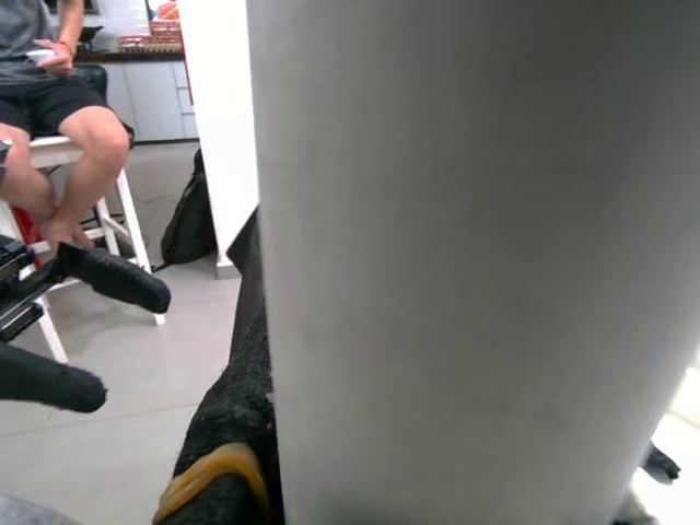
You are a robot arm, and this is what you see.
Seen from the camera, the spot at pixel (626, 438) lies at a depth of 6.1 centimeters.
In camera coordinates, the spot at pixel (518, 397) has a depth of 5.6 centimeters.
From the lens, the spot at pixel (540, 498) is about 6.3 centimeters away.
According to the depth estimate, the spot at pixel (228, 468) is 6.1 centimeters from the camera.
